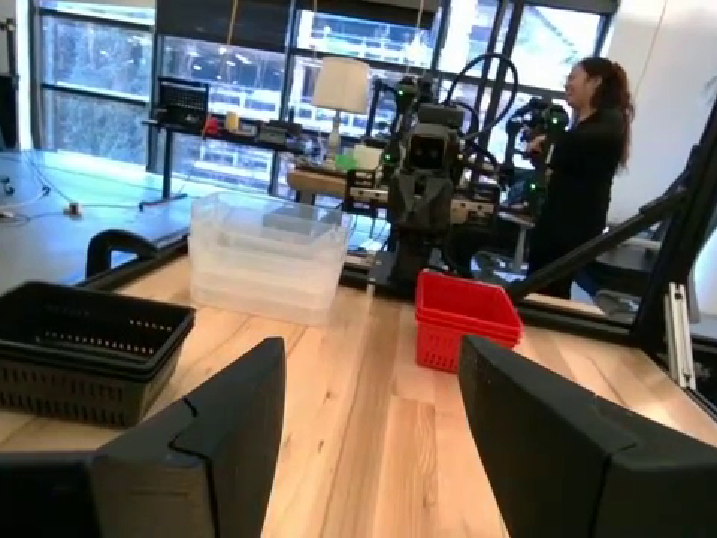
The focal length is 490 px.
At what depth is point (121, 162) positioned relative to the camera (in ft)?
15.088

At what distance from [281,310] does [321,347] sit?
0.071 meters

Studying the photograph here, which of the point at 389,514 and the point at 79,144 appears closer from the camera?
the point at 389,514

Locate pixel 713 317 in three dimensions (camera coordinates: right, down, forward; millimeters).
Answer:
(2664, 368, 3789)

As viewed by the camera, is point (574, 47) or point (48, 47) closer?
point (574, 47)

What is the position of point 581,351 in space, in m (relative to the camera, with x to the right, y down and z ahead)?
(0.308, 0.115, 0.689)

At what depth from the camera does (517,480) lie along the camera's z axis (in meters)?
0.082

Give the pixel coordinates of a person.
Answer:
(586, 165)

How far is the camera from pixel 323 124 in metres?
3.906

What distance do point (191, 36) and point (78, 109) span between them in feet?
4.636

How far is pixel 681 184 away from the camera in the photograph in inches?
26.85

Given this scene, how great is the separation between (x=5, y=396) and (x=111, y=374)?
0.088m

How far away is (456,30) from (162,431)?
13.999 ft

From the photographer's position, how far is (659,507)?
5.2 centimetres

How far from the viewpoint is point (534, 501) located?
77mm

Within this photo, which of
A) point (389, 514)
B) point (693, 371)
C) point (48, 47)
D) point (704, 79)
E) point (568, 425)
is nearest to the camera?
point (568, 425)

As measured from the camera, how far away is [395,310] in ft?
2.322

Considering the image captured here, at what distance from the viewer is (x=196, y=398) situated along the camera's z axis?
0.238ft
